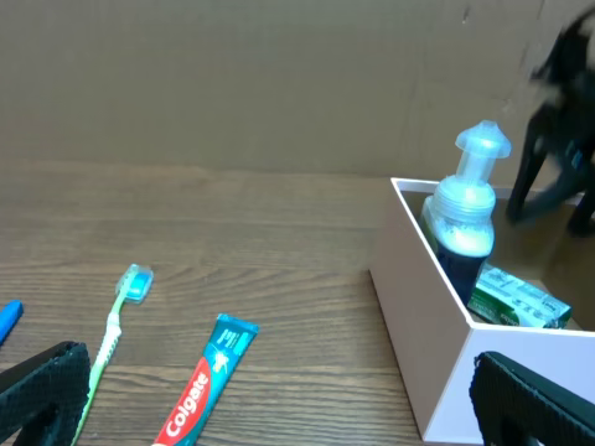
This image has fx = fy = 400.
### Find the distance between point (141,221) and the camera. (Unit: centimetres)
The depth is 45.7 centimetres.

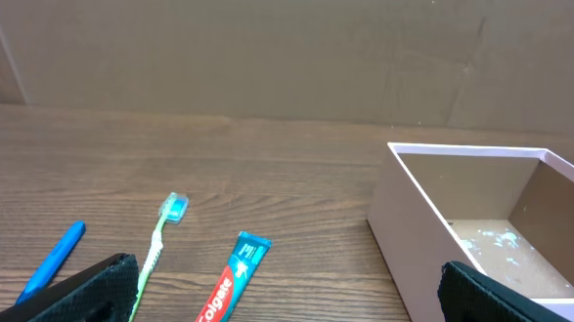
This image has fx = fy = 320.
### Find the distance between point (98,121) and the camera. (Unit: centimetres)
The depth is 55.1 centimetres.

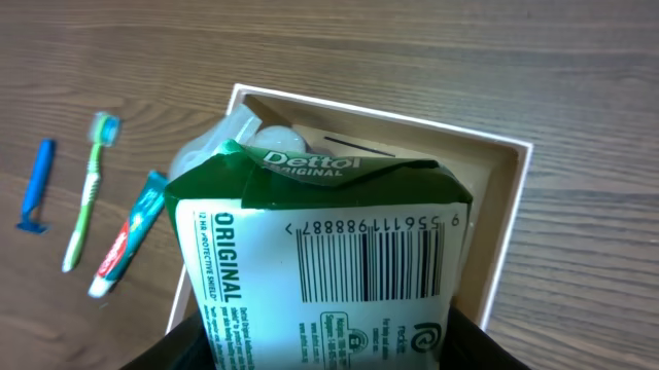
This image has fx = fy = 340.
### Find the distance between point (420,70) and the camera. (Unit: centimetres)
The depth is 29.6 centimetres.

